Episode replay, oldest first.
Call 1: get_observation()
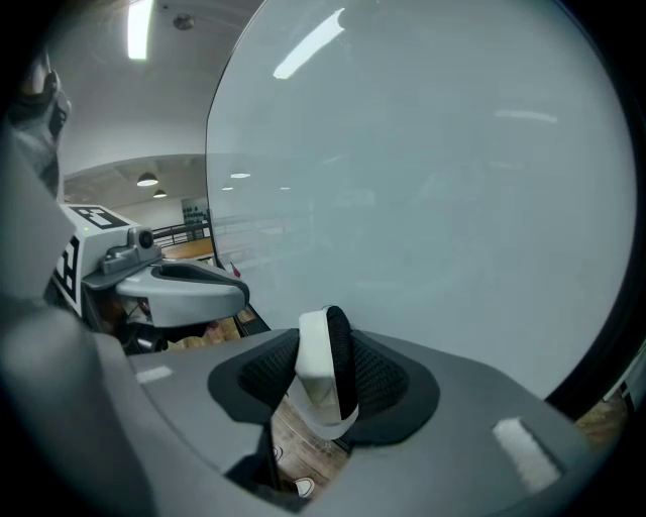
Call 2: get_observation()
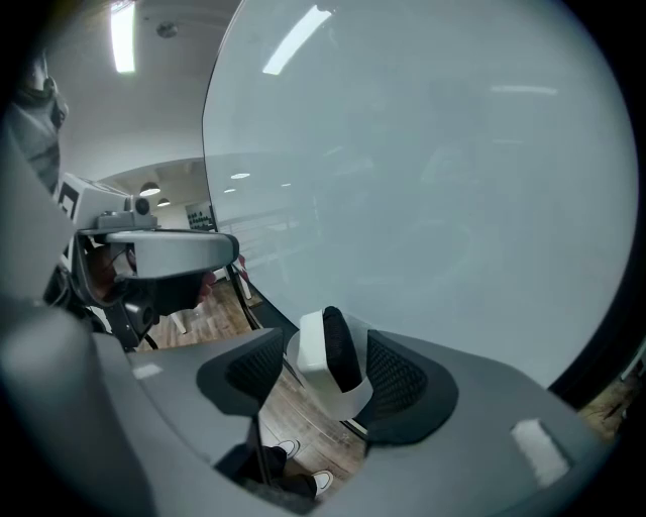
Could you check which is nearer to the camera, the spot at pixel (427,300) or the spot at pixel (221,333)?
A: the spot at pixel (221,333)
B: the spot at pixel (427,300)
B: the spot at pixel (427,300)
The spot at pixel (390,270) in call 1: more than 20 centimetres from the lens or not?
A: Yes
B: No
B: No
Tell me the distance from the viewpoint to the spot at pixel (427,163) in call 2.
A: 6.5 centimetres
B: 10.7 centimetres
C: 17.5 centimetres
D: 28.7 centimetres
A: 6.5 centimetres
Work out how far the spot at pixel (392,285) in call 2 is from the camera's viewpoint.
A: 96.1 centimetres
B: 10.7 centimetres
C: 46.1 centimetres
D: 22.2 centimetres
B: 10.7 centimetres
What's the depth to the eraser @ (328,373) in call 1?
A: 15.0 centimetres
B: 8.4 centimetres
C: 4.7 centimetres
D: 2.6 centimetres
B: 8.4 centimetres
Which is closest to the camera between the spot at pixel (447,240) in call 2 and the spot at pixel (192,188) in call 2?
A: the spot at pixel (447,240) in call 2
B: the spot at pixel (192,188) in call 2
A: the spot at pixel (447,240) in call 2
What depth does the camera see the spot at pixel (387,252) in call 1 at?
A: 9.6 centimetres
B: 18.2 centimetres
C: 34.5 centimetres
A: 9.6 centimetres
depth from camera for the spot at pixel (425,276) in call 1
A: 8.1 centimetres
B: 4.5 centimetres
A: 8.1 centimetres
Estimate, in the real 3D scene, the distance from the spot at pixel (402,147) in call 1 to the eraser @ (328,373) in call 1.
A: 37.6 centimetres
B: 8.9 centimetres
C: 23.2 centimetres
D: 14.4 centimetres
D: 14.4 centimetres
